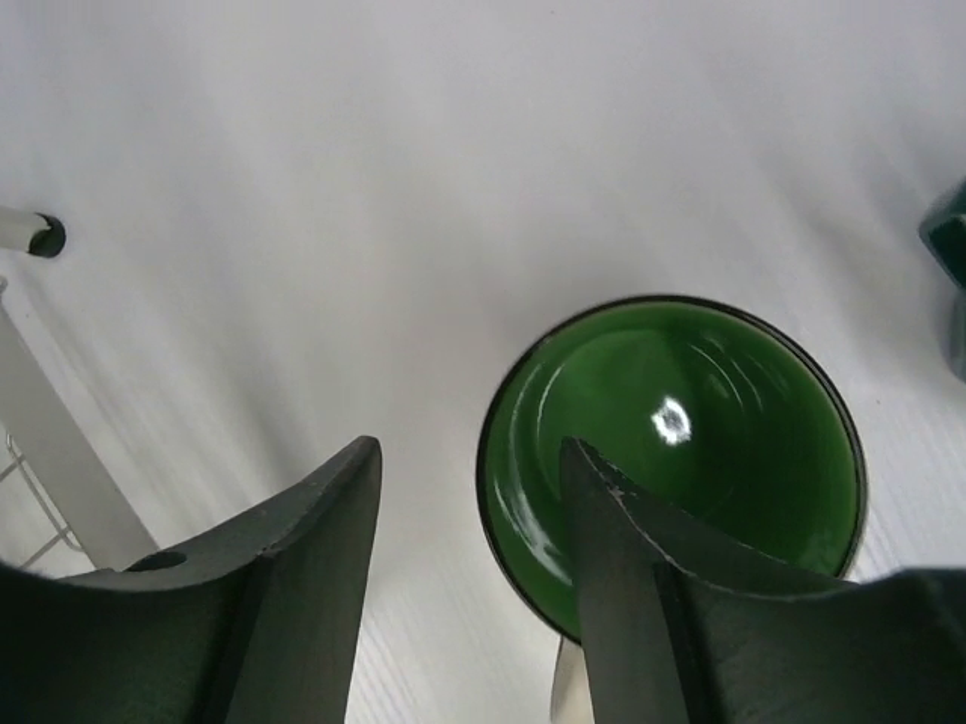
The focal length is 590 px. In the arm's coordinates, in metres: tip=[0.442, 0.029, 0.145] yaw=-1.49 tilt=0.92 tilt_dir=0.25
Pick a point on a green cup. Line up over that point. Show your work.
Green cup: at (713, 411)
Going straight down, the gripper lands at: (480, 441)
Gap right in the image ≈ 0.066 m
Gap up in the image ≈ 0.009 m
Image right, in the arm's axes = (cos(yaw), sin(yaw)) = (cos(-1.49), sin(-1.49)) = (0.081, -0.997)
Image up, in the arm's axes = (-sin(yaw), cos(yaw)) = (0.997, 0.081)
Move = gap right × image right + gap up × image up = 0.066 × (0.081, -0.997) + 0.009 × (0.997, 0.081) = (0.014, -0.065) m
New position = tip + move = (0.442, 0.029) + (0.014, -0.065) = (0.456, -0.036) m
Length of the move = √(0.014² + (-0.065)²) = 0.066 m
Lined up to begin with (within 0.02 m)? 0.066 ≥ 0.02, so no
